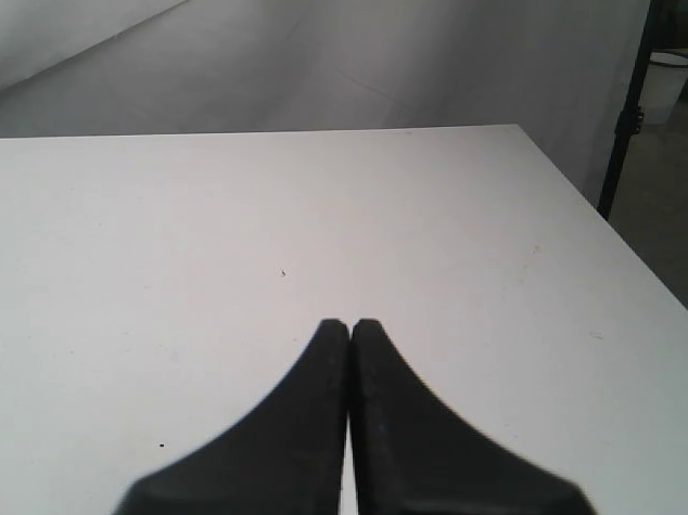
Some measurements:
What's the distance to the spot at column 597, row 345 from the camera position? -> About 37.3 cm from the camera.
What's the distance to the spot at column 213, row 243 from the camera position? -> About 46.2 cm from the camera.
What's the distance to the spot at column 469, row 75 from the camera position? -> About 78.5 cm from the camera.
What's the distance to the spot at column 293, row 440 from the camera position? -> About 6.9 cm from the camera.
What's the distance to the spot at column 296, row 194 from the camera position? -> About 53.2 cm from the camera.
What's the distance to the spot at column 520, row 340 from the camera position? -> About 37.5 cm from the camera.
